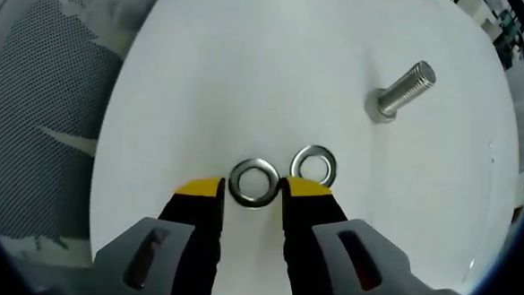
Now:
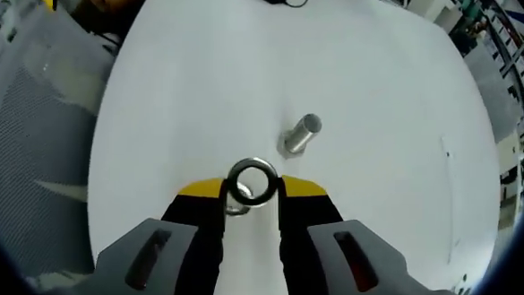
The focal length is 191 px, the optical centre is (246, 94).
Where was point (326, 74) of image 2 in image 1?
[403, 42]
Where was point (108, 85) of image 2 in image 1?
[149, 19]
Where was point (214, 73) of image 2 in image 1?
[287, 15]
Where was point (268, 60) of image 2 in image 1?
[346, 13]
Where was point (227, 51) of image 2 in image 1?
out of view
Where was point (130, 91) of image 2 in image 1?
[177, 25]
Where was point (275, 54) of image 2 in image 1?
[353, 9]
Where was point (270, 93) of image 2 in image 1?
[352, 47]
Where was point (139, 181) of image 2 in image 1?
[173, 136]
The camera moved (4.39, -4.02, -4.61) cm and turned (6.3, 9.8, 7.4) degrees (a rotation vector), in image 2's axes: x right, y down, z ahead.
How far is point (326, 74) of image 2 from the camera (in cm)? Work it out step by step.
In image 1: (403, 42)
Lens distortion: too large to triangulate
Depth by eye ≈ 26.3 cm
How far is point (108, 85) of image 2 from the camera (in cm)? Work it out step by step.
In image 1: (149, 19)
Lens distortion: too large to triangulate
Depth by eye ≈ 23.3 cm
